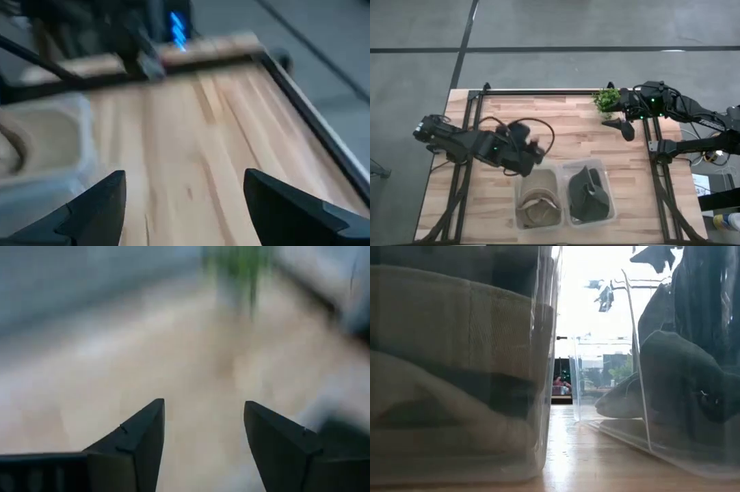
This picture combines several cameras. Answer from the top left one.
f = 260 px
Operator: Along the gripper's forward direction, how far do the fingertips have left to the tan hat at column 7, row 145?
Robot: 12.0 inches
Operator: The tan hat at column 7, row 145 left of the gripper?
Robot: yep
